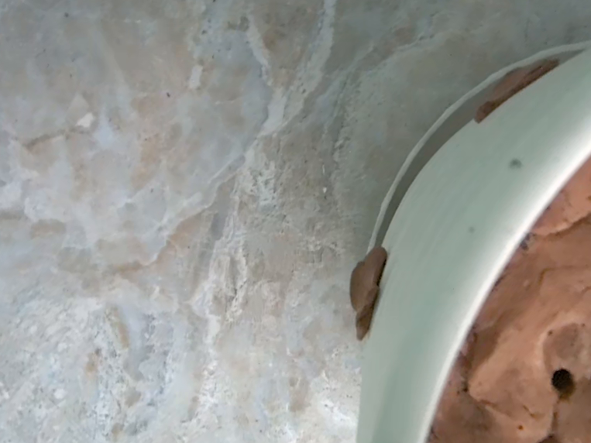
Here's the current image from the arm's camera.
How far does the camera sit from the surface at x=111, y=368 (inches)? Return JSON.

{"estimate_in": 10.5}

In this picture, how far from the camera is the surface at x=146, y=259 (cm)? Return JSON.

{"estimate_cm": 25.9}

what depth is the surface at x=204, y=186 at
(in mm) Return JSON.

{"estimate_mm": 251}

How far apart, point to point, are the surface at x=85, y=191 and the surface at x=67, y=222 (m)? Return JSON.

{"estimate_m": 0.016}

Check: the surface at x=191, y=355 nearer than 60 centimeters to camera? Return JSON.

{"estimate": true}

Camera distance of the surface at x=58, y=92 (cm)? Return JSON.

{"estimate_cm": 25.7}

